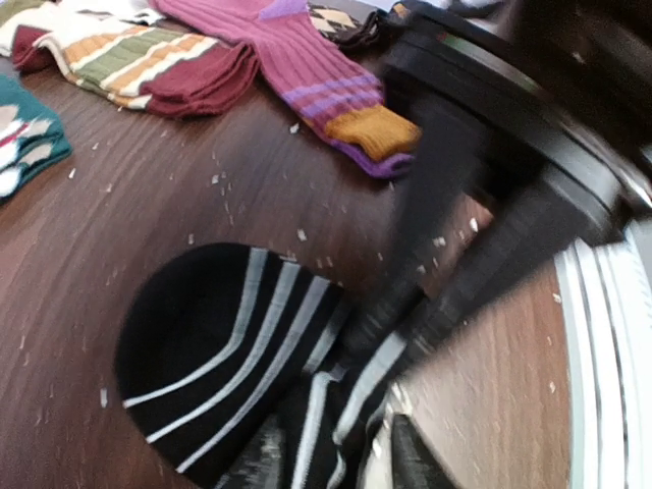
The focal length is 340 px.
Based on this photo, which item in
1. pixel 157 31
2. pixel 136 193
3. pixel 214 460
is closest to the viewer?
pixel 214 460

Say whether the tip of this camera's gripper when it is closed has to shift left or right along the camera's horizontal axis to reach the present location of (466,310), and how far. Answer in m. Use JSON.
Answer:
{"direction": "right", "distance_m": 0.034}

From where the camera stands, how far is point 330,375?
0.114 metres

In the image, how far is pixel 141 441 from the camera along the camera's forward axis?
0.087m

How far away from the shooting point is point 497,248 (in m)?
0.080

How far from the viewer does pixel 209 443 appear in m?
0.093

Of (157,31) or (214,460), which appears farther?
(157,31)

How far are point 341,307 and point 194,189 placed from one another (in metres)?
0.085

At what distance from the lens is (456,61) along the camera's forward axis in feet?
0.250

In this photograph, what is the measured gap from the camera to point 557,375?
0.144 meters

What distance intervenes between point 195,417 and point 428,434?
84 millimetres

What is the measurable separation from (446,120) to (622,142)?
53 mm

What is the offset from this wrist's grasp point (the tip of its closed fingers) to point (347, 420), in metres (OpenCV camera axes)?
(0.003, 0.002, 0.009)

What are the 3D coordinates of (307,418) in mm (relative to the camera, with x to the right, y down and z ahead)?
(-9, 51, 98)

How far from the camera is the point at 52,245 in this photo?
0.364 ft

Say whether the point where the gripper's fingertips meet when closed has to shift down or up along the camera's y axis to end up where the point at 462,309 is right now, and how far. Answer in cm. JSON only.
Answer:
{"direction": "up", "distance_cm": 3.8}

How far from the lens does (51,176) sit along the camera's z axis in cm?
12.6

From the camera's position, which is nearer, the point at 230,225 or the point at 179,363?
the point at 179,363

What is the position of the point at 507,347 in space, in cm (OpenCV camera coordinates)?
(8.2, 4.5, 14.5)

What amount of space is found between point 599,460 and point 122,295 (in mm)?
238

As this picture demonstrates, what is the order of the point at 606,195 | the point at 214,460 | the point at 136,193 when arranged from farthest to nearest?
the point at 136,193
the point at 214,460
the point at 606,195

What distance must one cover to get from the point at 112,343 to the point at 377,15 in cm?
36.3

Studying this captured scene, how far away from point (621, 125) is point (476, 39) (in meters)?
0.047

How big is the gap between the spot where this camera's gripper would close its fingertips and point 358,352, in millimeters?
25

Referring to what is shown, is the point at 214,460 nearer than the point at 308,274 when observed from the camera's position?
Yes

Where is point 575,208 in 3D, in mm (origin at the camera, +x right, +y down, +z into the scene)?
(59, -11, 70)

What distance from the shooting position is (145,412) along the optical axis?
9.3cm
